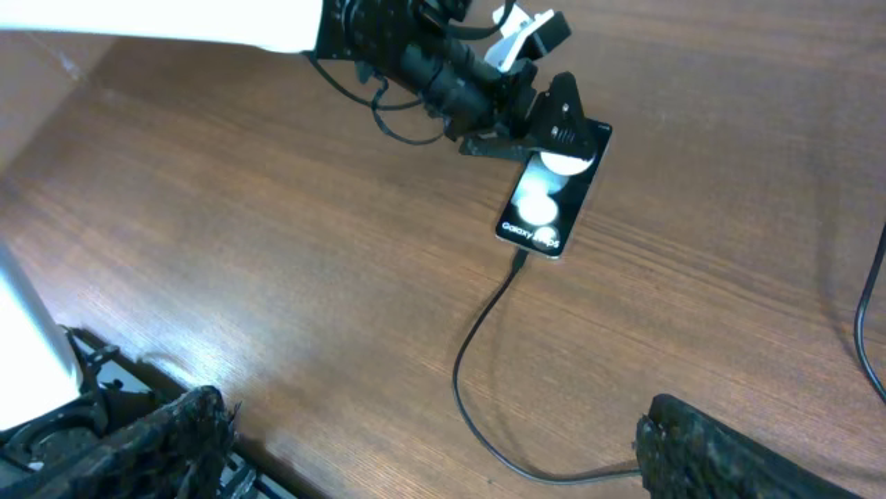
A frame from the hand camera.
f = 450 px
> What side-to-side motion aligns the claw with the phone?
102 mm right.
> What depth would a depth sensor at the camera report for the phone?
Roughly 462 mm.
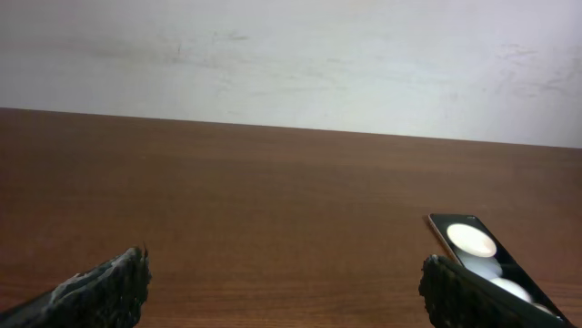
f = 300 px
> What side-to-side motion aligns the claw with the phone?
220 mm right.
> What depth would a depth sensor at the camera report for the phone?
Roughly 353 mm.
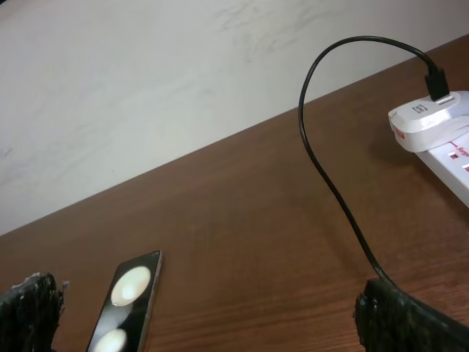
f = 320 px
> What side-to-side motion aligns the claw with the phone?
98 mm left.
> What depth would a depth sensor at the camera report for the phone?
Roughly 327 mm.
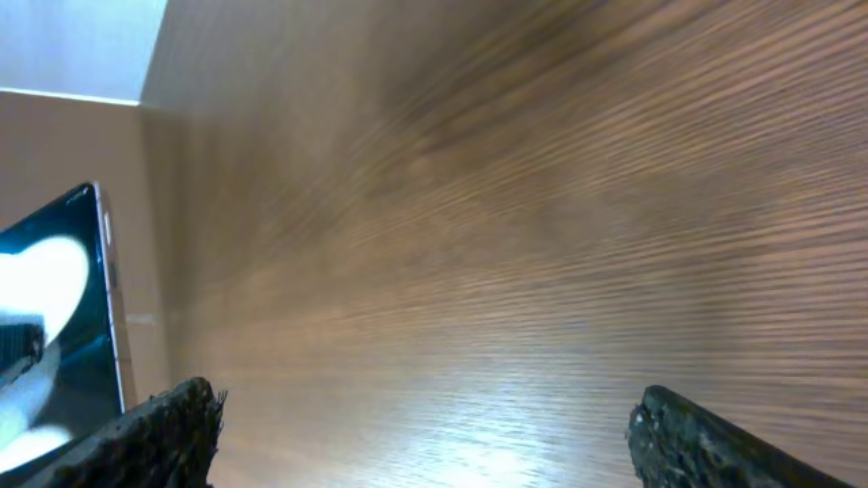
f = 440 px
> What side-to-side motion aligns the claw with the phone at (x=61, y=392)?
136 mm left.
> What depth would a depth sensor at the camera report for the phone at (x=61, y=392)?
Roughly 161 mm.
